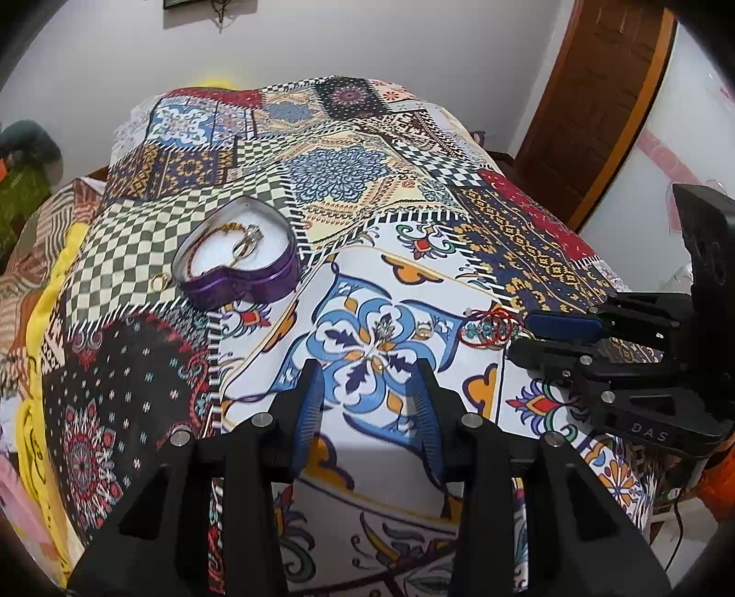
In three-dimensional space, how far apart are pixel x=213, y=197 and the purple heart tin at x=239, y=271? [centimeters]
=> 15.9
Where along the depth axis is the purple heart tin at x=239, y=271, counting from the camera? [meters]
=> 0.172
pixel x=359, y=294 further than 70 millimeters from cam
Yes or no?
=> Yes
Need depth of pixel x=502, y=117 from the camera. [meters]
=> 1.558
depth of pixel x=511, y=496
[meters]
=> 0.047
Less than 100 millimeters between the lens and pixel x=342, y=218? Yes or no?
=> No
